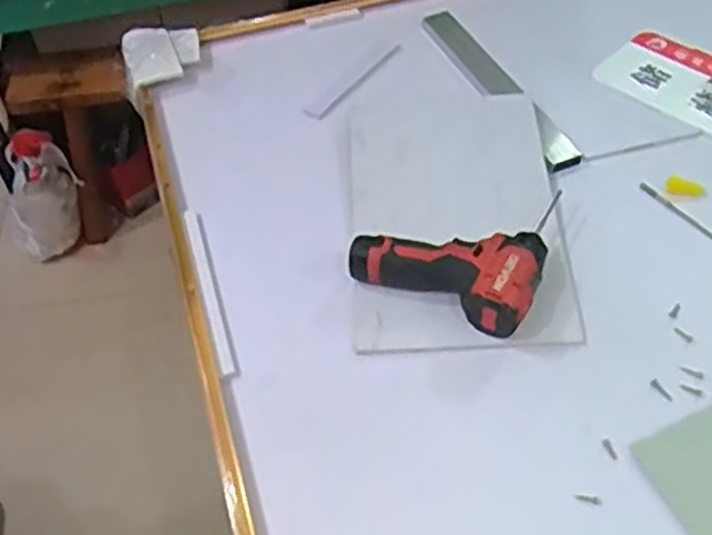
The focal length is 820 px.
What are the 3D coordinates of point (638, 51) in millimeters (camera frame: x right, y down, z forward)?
(392, -299, 1145)

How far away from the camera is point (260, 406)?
78.7cm

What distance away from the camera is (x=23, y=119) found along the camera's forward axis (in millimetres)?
1899

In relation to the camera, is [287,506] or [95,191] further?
[95,191]

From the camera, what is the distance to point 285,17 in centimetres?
122.8

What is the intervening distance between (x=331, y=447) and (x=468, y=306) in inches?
7.63

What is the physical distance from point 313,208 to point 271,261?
0.09 metres

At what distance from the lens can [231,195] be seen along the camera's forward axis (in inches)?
38.26

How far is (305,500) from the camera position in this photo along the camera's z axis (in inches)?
28.45

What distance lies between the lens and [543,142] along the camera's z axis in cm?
100.2

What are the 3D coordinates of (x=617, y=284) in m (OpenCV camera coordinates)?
(0.276, 0.018, 0.862)

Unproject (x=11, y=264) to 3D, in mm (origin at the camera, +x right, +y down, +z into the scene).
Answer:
(-866, -7, 2049)

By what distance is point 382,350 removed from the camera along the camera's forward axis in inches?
32.22

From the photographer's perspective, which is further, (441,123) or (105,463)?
(105,463)

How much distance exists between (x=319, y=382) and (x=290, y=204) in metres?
0.25

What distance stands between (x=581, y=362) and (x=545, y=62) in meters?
0.49

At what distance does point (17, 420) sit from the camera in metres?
1.83

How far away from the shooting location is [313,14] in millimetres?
1234

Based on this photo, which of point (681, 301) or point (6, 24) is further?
point (6, 24)

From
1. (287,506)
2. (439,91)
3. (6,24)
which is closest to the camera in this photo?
(287,506)

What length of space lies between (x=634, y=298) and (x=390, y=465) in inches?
12.52

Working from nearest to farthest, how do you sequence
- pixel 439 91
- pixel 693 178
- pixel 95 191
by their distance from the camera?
pixel 693 178
pixel 439 91
pixel 95 191

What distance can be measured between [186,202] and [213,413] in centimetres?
29.4
